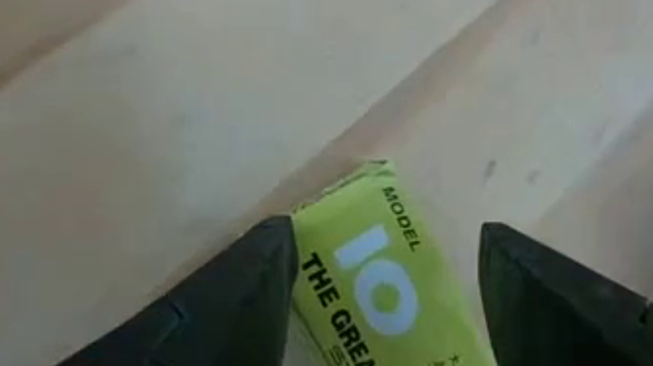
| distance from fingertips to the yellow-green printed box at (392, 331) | 1.5 centimeters |
